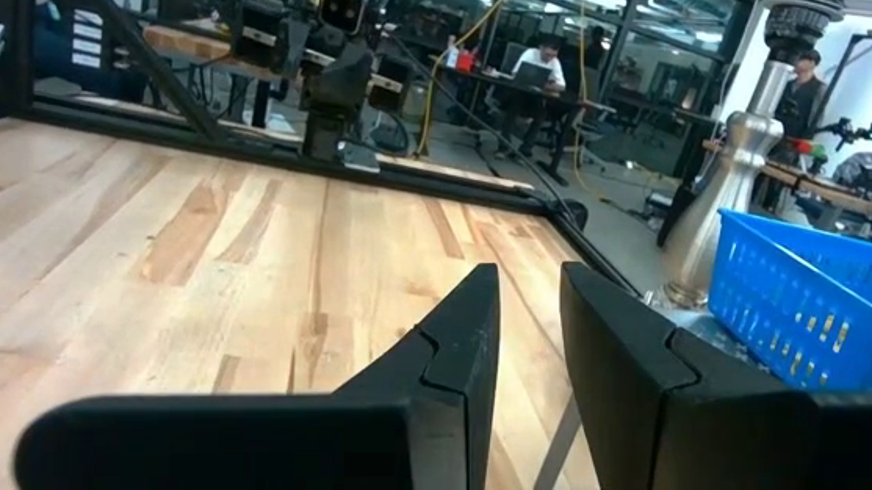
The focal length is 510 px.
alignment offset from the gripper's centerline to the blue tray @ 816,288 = 5.1 inches to the right, 2.2 inches down
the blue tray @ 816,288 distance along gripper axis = 3.8 inches
